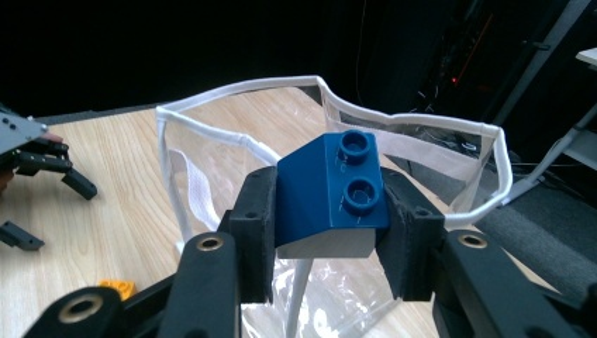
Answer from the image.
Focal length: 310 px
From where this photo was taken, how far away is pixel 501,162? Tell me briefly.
Around 23.2cm.
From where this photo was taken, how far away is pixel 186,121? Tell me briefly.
Around 24.4cm.
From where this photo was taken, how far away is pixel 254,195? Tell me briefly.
Around 8.0cm.
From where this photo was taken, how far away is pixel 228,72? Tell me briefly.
Around 148.3cm.
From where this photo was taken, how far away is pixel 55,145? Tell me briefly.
Around 35.9cm.
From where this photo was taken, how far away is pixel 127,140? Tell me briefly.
Around 48.3cm.
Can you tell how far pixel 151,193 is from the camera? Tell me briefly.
40.7cm.
